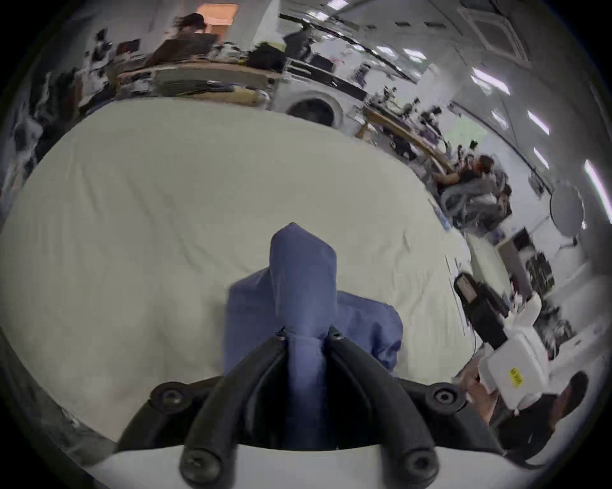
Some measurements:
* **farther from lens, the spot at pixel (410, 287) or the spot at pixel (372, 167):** The spot at pixel (372, 167)
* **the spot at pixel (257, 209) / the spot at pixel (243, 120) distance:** 48.9 cm
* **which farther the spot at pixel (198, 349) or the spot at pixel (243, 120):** The spot at pixel (243, 120)
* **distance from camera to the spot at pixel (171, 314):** 18.5 cm
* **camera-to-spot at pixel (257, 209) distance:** 34.0 cm
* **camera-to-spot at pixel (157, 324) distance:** 17.0 cm
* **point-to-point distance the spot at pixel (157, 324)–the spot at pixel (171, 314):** 2.5 cm
